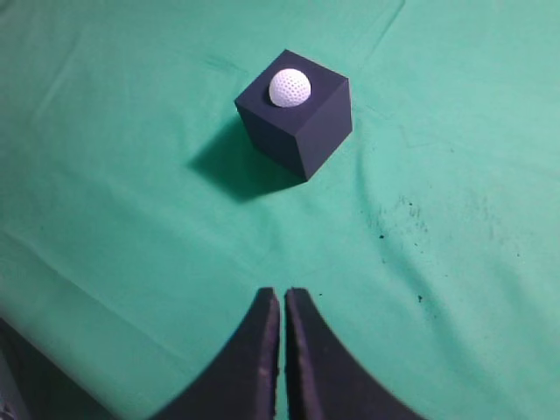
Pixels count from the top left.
Please compare pixel x=424, y=178 and pixel x=76, y=29 and say which is nearer to the camera. pixel x=424, y=178
Of pixel x=258, y=67 and the cube at x=302, y=127, which is a longer way from the camera? pixel x=258, y=67
Depth check: which is nearer the camera, pixel x=501, y=340 or pixel x=385, y=177? pixel x=501, y=340
